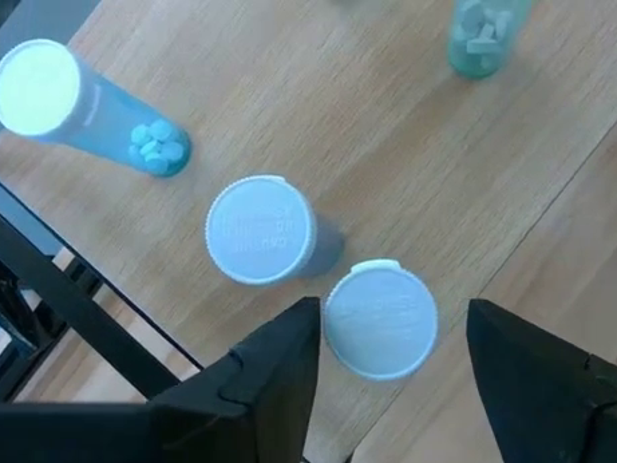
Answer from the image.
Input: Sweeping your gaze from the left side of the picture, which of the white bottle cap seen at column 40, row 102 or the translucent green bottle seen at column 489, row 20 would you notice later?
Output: The translucent green bottle
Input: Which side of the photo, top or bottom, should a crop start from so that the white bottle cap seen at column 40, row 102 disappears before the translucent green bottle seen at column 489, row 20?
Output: Bottom
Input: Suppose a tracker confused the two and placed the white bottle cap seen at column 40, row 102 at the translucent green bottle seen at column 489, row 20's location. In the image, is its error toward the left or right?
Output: Right
